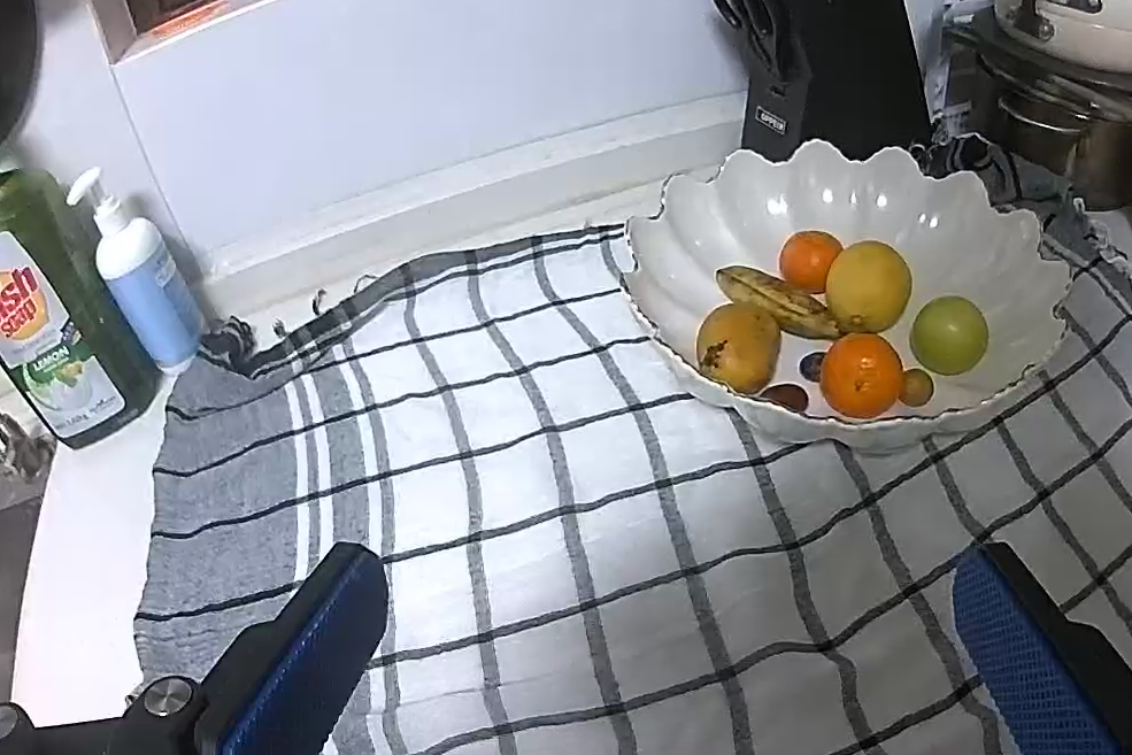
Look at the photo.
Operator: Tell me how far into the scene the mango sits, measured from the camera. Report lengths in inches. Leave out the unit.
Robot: 15.7
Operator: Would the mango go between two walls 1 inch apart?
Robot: No
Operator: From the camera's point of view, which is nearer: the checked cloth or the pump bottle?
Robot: checked cloth
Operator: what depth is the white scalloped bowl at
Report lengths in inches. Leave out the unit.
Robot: 17.9
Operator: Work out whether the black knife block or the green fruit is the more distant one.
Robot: black knife block
